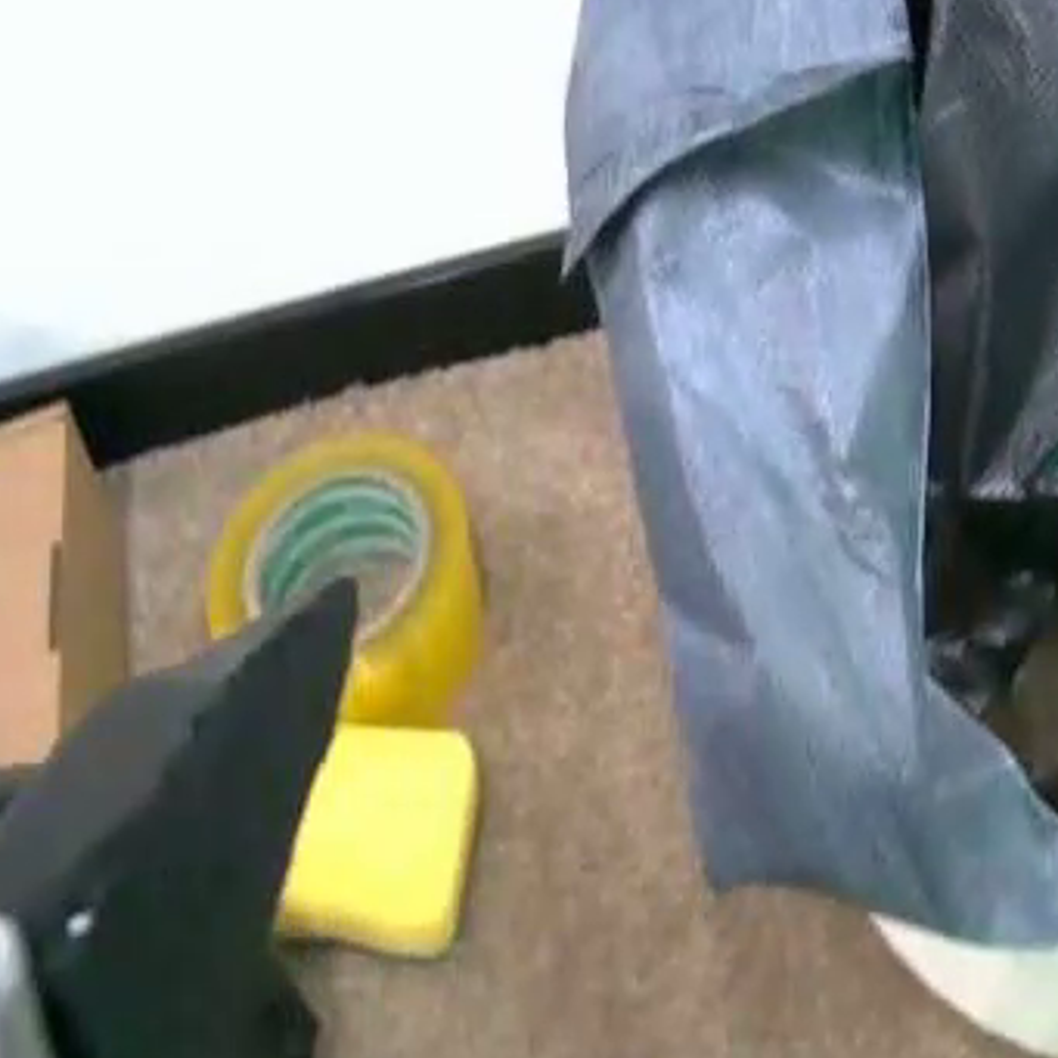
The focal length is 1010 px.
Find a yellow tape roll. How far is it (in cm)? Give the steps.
Position in the image: (364, 507)
Opposite edges: (239, 506), (478, 632)
Size in the image = √((478 − 239)² + (632 − 506)²) = 270 px
Physical size ≈ 12.7 cm
Depth = focal length × physical size / size in the image = 1010 × 12.7 / 270 = 47.5 cm
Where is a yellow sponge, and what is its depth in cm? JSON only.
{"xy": [380, 870], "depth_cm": 40.5}
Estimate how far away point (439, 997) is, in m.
0.413
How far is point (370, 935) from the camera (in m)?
0.405
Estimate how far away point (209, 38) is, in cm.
45.7
